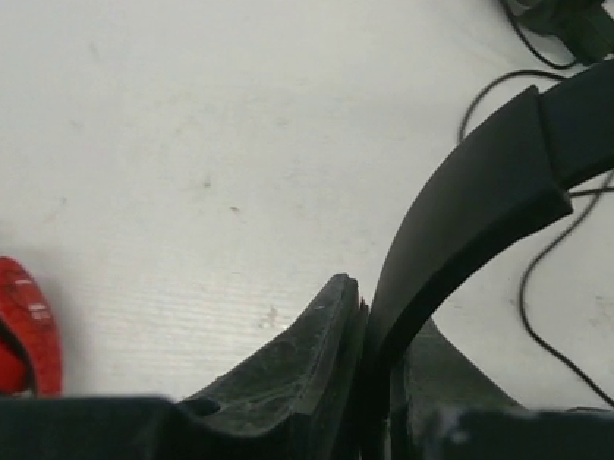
[request] What depth would a depth sensor at the camera report for pixel column 532, row 63? Measure in centimeters.
[reply] 48.5 cm
[request] How far is pixel column 263, row 91 away from pixel column 532, row 63? Measure in centimeters.
[reply] 21.4 cm
[request] What is the Euclidean distance between pixel column 534, row 62 and pixel column 252, row 220? Measure in centimeters.
[reply] 25.4 cm
[request] For this image, determine the depth of pixel column 213, row 235. Measure in centimeters.
[reply] 45.3 cm
[request] Pixel column 600, row 205 — depth? Measure in centimeters.
[reply] 45.5 cm
